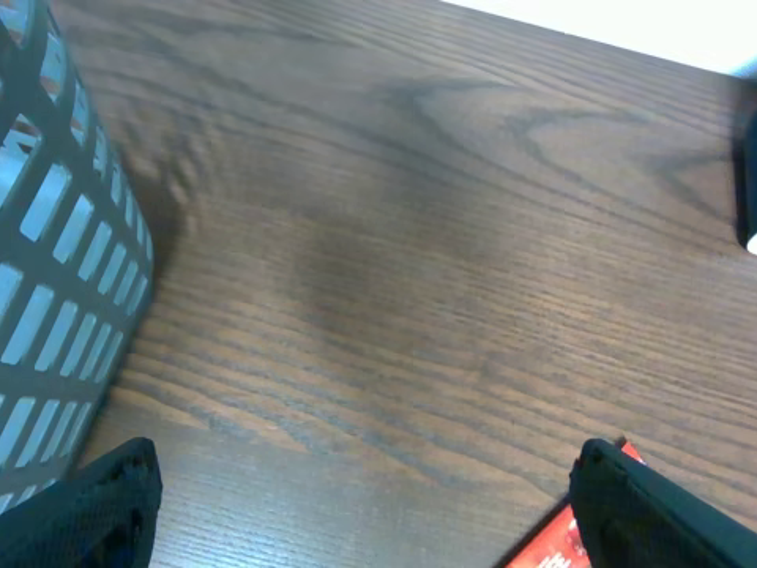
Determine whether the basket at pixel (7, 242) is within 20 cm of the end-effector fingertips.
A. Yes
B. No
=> A
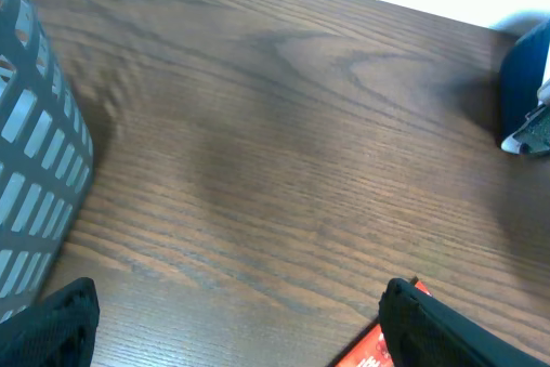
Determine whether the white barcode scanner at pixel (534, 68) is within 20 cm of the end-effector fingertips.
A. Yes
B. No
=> B
